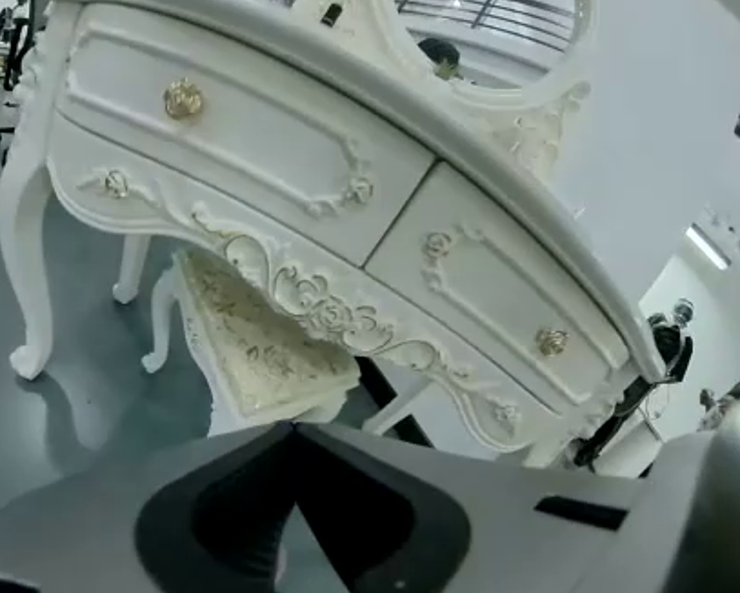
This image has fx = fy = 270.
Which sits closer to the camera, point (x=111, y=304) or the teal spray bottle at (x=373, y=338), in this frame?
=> teal spray bottle not visible
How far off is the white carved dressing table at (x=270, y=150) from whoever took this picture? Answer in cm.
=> 21.2
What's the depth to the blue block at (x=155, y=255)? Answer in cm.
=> not in view
